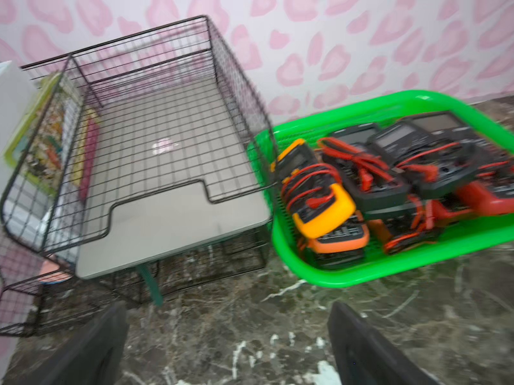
Sideways distance, fingertips to the yellow multimeter at (321, 209)? 4.4 inches to the right
Along the direction of approach, how far does the yellow multimeter at (321, 209) lie ahead of the tips? 6.0 inches
